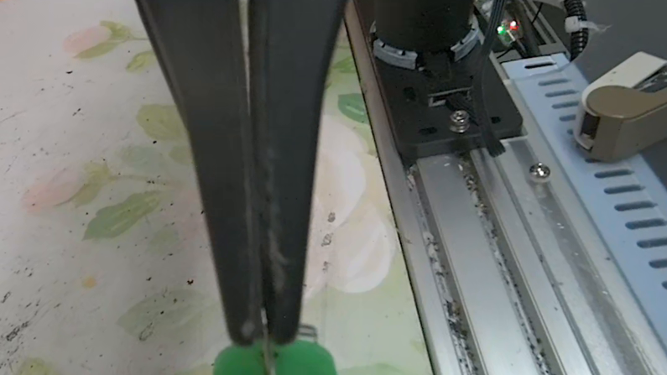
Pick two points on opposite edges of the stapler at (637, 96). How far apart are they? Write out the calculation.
Real span ≈ 4.4 cm
Edge pixels: (621, 63), (660, 140)
Span in pixels = √((660 - 621)² + (140 - 63)²) = 86 px
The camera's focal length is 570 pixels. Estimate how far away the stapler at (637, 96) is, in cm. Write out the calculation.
Depth = focal length · real span / span in pixels = 570 · 4.4 / 86 = 29.2 cm
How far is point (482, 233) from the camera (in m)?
0.294
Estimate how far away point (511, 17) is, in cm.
40.6
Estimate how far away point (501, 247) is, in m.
0.290
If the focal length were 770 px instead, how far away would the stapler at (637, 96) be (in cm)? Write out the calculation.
Depth = focal length · real span / span in pixels = 770 · 4.4 / 86 = 39.4 cm
